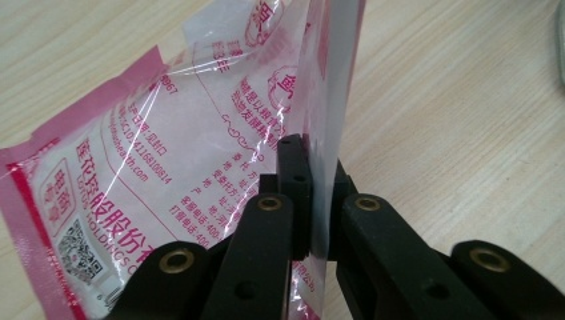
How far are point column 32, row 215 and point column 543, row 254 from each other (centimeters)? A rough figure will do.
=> Around 24 cm, point to point.
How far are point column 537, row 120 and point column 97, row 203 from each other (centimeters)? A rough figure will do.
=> Around 23 cm, point to point.
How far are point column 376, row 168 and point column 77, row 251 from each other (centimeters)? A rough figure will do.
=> Around 15 cm, point to point.
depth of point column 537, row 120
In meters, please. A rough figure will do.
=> About 0.15 m.
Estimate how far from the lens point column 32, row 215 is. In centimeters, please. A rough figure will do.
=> The camera is 14 cm from point column 32, row 215.
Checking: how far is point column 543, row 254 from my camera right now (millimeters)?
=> That's 132 mm.
